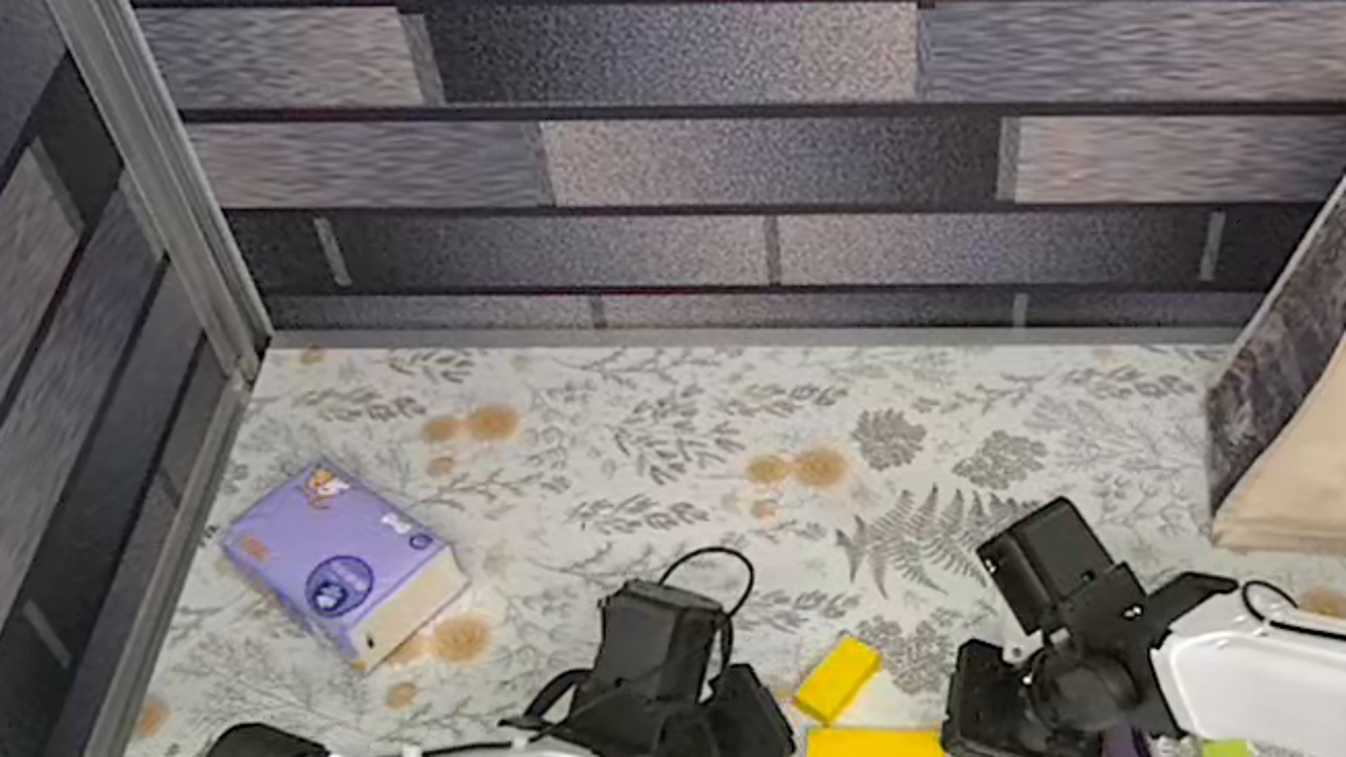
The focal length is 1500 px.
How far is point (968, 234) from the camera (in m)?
1.205
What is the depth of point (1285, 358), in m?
1.113
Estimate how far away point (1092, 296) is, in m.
1.257
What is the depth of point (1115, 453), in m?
1.162
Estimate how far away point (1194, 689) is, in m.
0.714
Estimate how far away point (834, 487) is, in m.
1.144
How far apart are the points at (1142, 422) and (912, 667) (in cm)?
29.2
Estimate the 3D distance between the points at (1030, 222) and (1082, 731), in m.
0.488
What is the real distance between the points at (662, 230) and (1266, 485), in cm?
51.0
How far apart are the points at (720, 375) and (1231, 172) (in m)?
0.434
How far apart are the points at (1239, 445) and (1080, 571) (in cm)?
35.8
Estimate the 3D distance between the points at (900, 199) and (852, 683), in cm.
39.1
